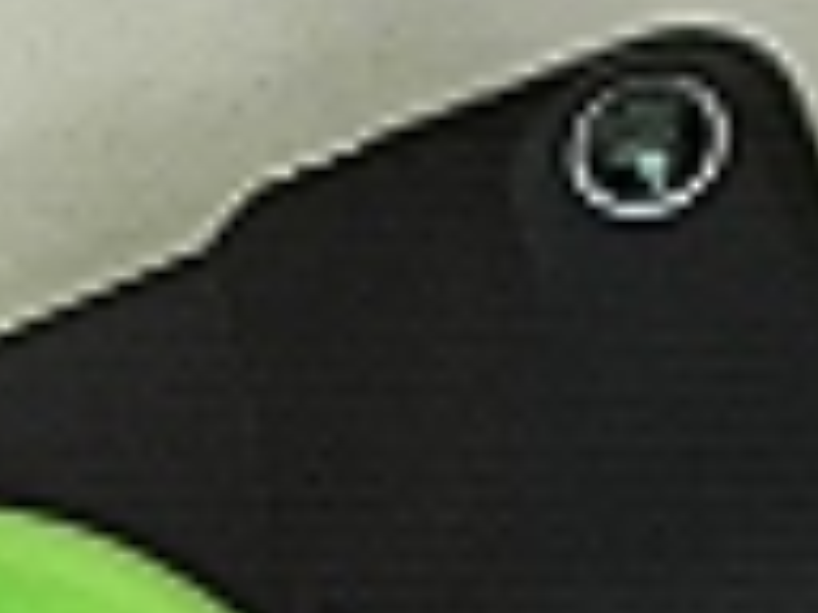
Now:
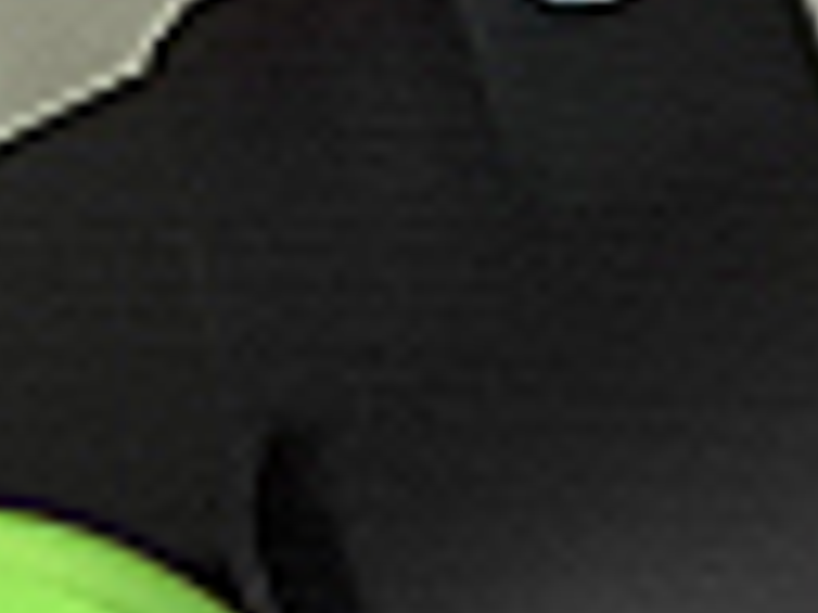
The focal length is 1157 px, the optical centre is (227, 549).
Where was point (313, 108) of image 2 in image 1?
[371, 295]
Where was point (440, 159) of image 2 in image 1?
[495, 350]
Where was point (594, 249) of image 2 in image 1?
[645, 444]
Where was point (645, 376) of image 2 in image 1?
[696, 573]
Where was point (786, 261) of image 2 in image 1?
out of view
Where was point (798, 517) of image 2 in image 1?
out of view
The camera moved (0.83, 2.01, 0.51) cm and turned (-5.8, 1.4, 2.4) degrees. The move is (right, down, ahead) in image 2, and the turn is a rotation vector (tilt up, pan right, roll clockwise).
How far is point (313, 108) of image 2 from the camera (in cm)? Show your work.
In image 1: (371, 295)
Lens distortion: small
Corrected for the turn = (371, 295) rotated by (5.8, -1.4, -2.4) degrees = (332, 164)
Shift in y = 164 - 108 = 56 px
Pixels from centre = 164 - 549 = -385 px
Depth = (focal length * move down - pixels from centre * move ahead) / shift = (1157 * 2.01 - (-385) * 0.51) / 56 = (2325.57 - (-196.35)) / 56 = 2521.92 / 56 = 45.0 cm
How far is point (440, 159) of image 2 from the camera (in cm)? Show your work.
In image 1: (495, 350)
Lens distortion: small
Corrected for the turn = (495, 350) rotated by (5.8, -1.4, -2.4) degrees = (460, 217)
Shift in y = 217 - 159 = 58 px
Pixels from centre = 217 - 549 = -332 px
Depth = (focal length * move down - pixels from centre * move ahead) / shift = (1157 * 2.01 - (-332) * 0.51) / 58 = (2325.57 - (-169.32)) / 58 = 2494.89 / 58 = 43.0 cm
